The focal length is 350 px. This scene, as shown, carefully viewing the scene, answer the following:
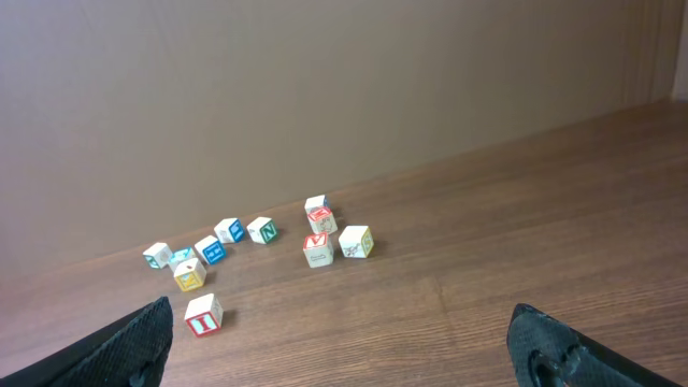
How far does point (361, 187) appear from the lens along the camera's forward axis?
0.608 m

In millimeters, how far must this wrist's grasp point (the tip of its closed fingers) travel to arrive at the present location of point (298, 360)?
257

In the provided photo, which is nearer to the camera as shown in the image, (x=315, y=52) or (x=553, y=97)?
(x=315, y=52)

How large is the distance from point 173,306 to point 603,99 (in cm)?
73.0

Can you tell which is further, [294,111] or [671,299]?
[294,111]

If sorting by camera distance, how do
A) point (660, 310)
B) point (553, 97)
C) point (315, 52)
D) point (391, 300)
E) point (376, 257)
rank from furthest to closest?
point (553, 97), point (315, 52), point (376, 257), point (391, 300), point (660, 310)

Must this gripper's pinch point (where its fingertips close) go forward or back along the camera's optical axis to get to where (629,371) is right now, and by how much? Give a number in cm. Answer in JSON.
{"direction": "back", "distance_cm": 3.5}

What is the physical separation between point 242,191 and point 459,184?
0.373m

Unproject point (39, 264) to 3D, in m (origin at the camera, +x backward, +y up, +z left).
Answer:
(-0.694, -0.145, 0.606)

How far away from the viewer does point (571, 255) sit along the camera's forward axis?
0.334 meters

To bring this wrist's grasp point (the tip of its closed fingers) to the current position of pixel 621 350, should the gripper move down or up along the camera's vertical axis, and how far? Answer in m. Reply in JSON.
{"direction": "down", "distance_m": 0.076}

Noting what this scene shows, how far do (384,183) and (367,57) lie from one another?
0.668 ft

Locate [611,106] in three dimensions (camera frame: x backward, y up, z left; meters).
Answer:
(-0.575, 0.143, -0.451)

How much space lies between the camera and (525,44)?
533mm

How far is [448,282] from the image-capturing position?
0.351m

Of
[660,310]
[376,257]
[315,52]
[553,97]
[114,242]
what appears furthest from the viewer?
[114,242]

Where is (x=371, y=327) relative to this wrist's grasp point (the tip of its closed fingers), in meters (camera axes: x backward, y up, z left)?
(-0.235, -0.092, -0.029)

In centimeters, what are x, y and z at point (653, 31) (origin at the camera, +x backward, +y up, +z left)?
(-52.8, 24.6, -47.6)

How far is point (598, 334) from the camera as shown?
0.258m

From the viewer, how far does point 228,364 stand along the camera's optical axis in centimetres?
34.0

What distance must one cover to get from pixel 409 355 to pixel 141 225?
0.574m

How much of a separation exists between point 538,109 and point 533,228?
28.5 centimetres

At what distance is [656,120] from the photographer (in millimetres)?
514

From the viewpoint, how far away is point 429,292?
34.5 centimetres

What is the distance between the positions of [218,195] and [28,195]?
0.346 meters

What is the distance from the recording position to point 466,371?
264 mm

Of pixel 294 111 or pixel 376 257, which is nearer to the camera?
pixel 376 257
